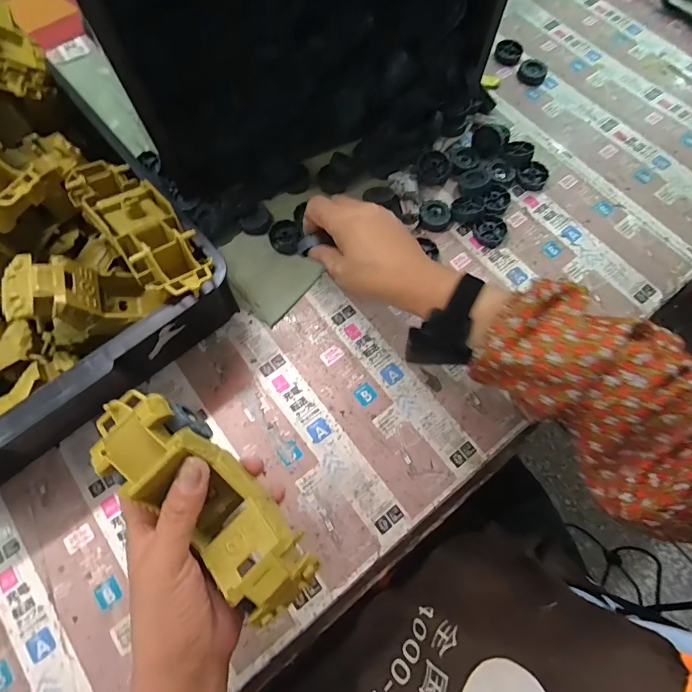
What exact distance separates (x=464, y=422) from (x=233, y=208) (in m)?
0.352

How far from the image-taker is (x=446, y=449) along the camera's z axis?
404 millimetres

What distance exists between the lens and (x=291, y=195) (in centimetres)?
50.7

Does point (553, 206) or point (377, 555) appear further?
point (553, 206)

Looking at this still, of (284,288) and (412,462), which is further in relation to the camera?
(284,288)

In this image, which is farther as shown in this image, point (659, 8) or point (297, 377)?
point (659, 8)

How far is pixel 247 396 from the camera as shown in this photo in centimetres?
41.9

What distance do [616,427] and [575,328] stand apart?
74 mm

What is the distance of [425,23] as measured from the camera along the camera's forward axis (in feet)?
1.510

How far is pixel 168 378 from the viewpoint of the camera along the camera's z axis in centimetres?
42.6

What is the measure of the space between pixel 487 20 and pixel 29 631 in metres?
0.764

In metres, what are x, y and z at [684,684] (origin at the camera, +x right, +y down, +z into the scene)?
(0.157, 0.157, 0.190)

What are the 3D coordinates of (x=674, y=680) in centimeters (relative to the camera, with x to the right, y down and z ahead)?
(15.5, 15.8, 19.3)

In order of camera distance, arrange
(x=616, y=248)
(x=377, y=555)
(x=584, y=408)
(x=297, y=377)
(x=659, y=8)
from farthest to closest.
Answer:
(x=659, y=8) > (x=616, y=248) > (x=297, y=377) > (x=377, y=555) > (x=584, y=408)

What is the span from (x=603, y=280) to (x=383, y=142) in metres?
0.307

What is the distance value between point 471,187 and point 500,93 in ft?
0.635

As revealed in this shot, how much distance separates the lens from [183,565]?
0.244m

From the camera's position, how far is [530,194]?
509mm

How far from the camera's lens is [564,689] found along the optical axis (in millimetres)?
214

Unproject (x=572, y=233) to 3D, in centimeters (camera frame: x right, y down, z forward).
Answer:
(26.9, -13.4, 48.6)

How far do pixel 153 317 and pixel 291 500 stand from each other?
20.5 centimetres

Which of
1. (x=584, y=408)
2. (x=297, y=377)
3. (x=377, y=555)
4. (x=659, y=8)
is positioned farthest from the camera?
(x=659, y=8)

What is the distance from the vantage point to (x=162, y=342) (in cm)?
38.0
